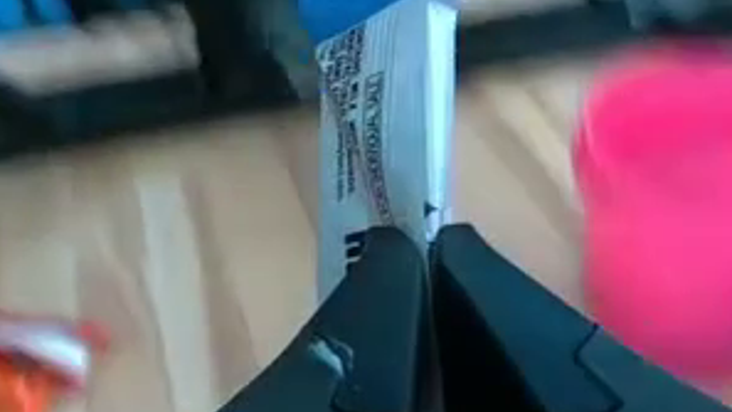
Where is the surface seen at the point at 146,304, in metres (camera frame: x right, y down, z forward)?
(-0.122, 0.054, 0.454)

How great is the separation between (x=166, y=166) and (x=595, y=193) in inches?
11.87

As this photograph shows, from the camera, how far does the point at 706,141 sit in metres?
0.452

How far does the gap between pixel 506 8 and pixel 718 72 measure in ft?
0.980

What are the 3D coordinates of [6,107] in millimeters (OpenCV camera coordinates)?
(-236, -65, 522)

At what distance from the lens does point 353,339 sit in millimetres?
74

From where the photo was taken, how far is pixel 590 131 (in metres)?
0.379

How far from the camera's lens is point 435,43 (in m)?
0.109

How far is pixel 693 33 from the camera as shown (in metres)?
0.656

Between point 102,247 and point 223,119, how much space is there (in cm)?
14.7

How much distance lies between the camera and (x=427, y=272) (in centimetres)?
9.5

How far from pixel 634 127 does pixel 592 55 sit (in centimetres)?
23.5

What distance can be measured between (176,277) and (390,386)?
419 millimetres

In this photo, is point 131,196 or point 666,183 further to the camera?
point 131,196

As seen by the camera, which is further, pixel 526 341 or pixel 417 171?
pixel 417 171

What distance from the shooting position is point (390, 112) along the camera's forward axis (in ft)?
0.373

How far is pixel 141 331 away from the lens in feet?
1.438

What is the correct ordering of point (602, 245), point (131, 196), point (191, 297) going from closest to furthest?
point (602, 245) → point (191, 297) → point (131, 196)

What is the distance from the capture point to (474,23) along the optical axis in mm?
678

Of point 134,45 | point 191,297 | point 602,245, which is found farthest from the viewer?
point 134,45

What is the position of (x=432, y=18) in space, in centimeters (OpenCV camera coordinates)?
(0.9, -2.6, 11.0)

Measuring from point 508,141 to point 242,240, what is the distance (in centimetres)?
20.4

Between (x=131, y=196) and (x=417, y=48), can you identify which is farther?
(x=131, y=196)
